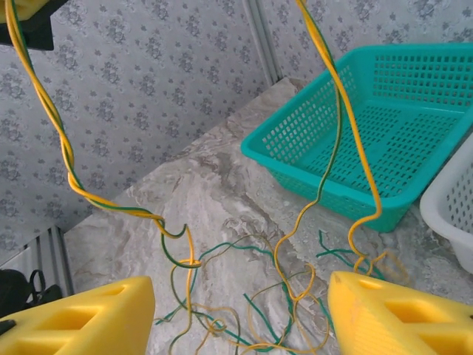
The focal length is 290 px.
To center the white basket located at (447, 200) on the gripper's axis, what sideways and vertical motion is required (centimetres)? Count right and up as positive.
20.8, -6.9

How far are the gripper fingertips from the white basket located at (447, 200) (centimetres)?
28.1

